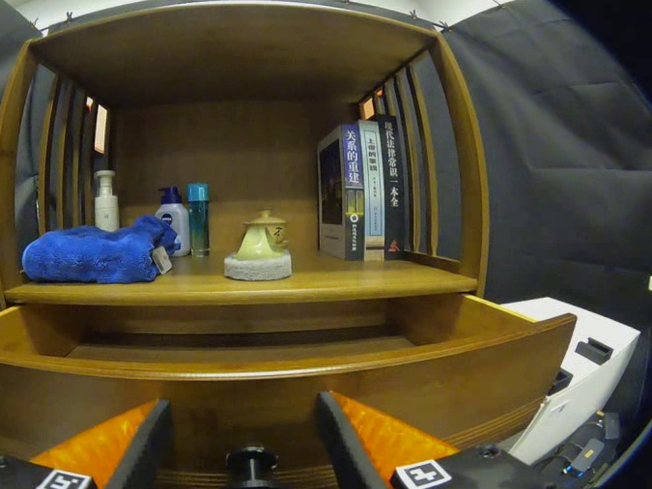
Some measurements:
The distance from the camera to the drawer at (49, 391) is 0.099 m.
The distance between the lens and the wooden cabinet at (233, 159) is 0.605 m.
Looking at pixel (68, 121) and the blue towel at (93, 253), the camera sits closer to the blue towel at (93, 253).
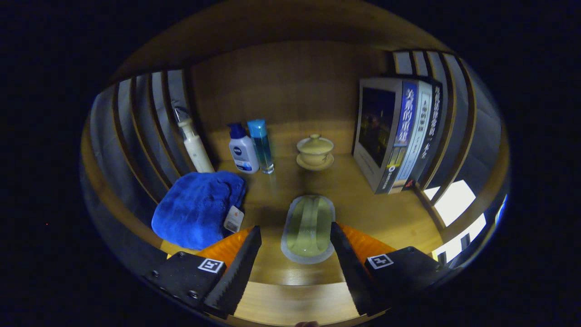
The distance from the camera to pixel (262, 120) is 0.283 m.
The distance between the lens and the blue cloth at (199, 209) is 0.186 m.
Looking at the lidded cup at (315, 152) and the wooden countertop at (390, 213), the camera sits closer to the wooden countertop.
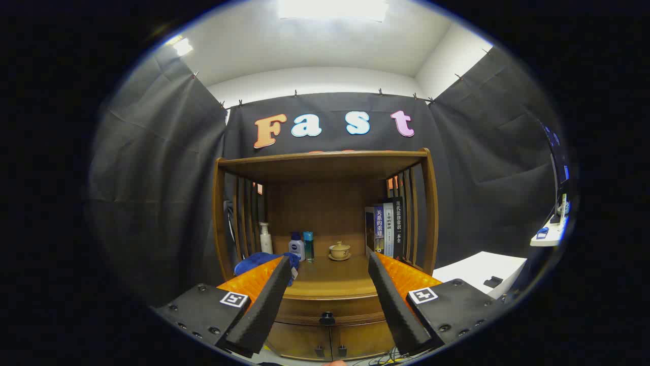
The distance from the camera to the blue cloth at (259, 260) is 0.445 m.
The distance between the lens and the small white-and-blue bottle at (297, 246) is 0.602 m.
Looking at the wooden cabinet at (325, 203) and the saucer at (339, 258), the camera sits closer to the saucer.
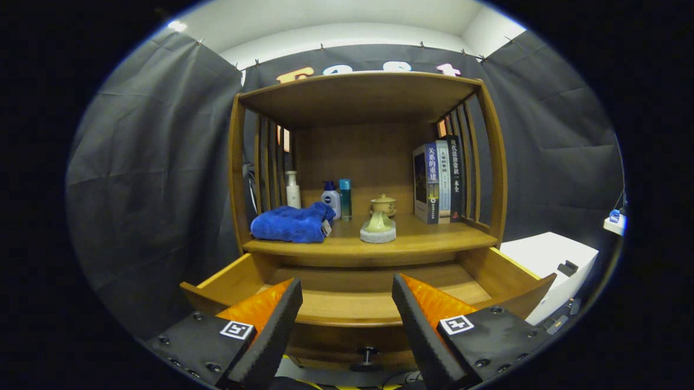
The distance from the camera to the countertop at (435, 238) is 0.365 m.
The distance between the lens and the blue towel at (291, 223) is 0.386 m.
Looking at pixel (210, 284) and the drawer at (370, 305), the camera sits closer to pixel (210, 284).
